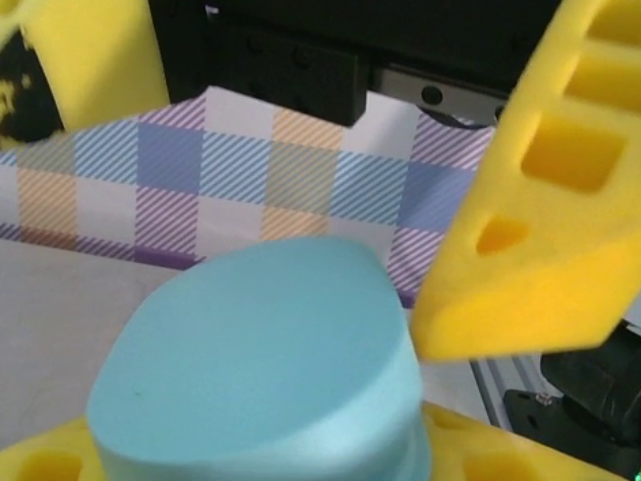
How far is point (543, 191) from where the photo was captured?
0.222ft

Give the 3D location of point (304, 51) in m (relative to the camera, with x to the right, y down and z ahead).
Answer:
(-0.005, -0.052, 0.145)

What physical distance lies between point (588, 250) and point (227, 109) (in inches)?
25.20

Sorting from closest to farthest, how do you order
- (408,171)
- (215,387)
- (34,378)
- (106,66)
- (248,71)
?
(215,387)
(106,66)
(248,71)
(34,378)
(408,171)

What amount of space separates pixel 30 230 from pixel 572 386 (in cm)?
70.3

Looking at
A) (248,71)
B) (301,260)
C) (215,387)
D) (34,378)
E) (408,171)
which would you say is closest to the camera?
(215,387)

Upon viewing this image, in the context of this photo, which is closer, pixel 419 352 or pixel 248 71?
pixel 419 352

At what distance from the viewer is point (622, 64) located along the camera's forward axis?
73mm

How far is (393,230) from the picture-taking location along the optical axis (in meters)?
0.712

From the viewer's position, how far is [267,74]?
15.6cm

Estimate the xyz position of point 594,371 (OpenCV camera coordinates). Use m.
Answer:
(0.180, 0.086, 0.370)

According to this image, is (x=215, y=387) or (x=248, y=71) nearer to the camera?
(x=215, y=387)

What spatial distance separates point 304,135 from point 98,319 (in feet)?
1.077

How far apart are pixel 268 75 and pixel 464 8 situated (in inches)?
2.36

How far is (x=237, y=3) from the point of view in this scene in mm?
148

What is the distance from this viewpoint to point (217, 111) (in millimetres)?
666

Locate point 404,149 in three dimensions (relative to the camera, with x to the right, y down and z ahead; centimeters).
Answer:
(10.3, -11.3, 67.2)

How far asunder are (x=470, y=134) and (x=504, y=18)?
568 millimetres

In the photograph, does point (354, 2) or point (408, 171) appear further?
point (408, 171)

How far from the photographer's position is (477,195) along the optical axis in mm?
69

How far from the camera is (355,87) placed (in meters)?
0.145

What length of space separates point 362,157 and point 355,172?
0.069 feet

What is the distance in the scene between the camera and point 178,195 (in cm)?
71.0
